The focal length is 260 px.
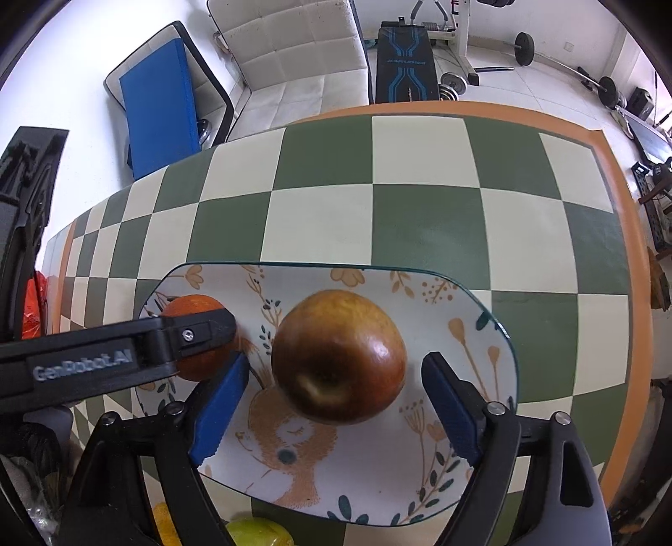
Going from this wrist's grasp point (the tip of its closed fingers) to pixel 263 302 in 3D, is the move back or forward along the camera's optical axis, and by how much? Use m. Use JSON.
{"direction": "forward", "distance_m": 0.033}

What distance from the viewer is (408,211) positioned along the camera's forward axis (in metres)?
0.164

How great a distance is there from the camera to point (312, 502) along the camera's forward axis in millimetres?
120

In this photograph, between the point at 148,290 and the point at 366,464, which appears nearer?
the point at 366,464

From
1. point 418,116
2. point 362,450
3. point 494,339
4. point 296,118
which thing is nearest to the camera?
point 494,339

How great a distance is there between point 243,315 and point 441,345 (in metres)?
0.127

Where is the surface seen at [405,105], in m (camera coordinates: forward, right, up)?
(0.187, 0.065, 0.163)

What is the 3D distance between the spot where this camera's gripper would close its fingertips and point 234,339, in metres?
0.061

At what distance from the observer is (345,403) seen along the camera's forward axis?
94 mm

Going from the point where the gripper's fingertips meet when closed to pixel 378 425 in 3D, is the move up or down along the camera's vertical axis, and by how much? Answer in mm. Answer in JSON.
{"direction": "down", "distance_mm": 47}

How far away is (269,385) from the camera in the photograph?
0.514ft

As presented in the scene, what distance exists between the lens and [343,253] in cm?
16.9

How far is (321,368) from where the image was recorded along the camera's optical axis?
3.72 inches

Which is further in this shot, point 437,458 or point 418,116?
point 418,116

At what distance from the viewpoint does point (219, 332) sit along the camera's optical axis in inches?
4.74

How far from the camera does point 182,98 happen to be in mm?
509

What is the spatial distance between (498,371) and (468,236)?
0.288 ft

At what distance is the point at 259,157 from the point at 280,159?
0.024 metres

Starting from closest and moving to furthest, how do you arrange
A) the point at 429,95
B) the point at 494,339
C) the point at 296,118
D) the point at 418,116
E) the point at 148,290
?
the point at 494,339, the point at 418,116, the point at 148,290, the point at 296,118, the point at 429,95

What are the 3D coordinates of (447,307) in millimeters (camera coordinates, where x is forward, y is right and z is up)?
(128, 60, -12)

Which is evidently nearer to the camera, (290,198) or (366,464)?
(366,464)

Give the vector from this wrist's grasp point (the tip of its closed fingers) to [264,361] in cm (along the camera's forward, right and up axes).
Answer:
(3.1, -4.7, -1.3)

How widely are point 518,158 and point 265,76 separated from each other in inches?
32.48

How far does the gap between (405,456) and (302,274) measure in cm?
12.7

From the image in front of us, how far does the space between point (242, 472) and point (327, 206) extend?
200 mm

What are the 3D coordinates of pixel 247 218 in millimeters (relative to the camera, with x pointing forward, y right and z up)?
(193, -69, 53)

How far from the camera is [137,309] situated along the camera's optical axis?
209 mm
